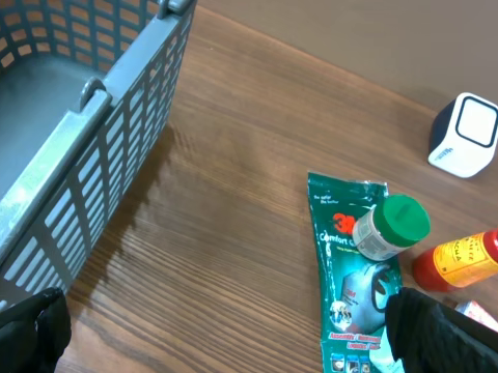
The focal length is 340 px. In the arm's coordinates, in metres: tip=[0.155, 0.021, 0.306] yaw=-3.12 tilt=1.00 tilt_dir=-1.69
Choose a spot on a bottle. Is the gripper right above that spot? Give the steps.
Bottle: at (458, 263)
Where the gripper would land: (165, 362)
Gap right in the picture ≈ 0.347 m
Gap up in the picture ≈ 0.113 m
Picture right, in the arm's axes = (cos(yaw), sin(yaw)) = (cos(-3.12), sin(-3.12)) = (-1.000, -0.022)
Picture up, in the arm's axes = (-sin(yaw), cos(yaw)) = (0.022, -1.000)
Move = gap right × picture right + gap up × picture up = 0.347 × (-1.000, -0.022) + 0.113 × (0.022, -1.000) = (-0.345, -0.121) m
Target = tip + move = (0.155, 0.021) + (-0.345, -0.121) = (-0.190, -0.100) m
Distance to move = √((-0.345)² + (-0.121)²) = 0.366 m
Lined up (within 0.02 m)? 0.366 ≥ 0.02, so no
